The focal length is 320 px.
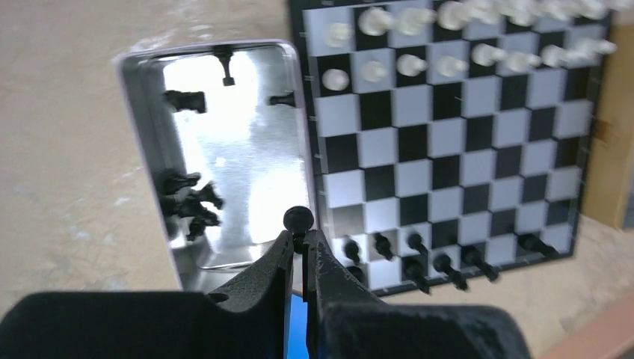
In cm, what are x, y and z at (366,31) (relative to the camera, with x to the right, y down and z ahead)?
(3.4, -11.5, 24.3)

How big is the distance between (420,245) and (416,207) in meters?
0.039

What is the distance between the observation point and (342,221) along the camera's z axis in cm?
29.4

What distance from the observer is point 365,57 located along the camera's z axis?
25.1cm

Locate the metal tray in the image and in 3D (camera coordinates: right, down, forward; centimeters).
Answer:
(142, 142), at (-12.7, -2.8, 22.6)

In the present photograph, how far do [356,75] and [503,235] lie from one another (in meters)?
0.222

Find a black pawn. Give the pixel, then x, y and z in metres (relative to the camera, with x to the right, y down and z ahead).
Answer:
(299, 218), at (-0.011, 0.017, 0.155)

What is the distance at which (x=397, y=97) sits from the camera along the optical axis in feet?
0.870

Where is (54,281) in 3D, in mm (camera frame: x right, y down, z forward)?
(-242, 90, 289)

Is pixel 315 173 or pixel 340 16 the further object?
pixel 315 173

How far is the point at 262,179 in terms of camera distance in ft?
0.935

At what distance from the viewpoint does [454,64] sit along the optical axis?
0.260 m

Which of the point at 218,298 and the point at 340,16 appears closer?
the point at 218,298

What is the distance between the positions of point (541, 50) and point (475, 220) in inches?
6.30

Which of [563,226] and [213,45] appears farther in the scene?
[563,226]

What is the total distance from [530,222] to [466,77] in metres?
0.169

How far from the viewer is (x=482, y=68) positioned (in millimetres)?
268

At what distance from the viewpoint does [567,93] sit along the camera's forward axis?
0.944 feet

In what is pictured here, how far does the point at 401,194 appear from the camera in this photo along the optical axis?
0.294 m
